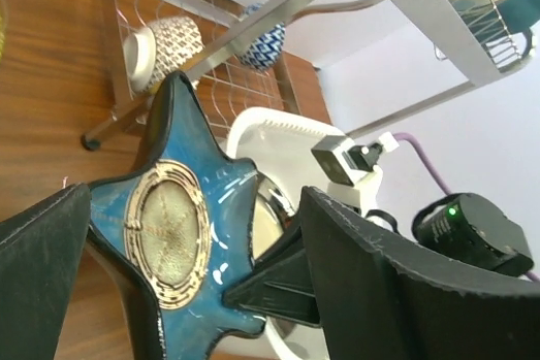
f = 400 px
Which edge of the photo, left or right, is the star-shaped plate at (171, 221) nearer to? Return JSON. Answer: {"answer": "left"}
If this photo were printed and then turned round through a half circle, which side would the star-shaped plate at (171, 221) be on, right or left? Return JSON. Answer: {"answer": "right"}
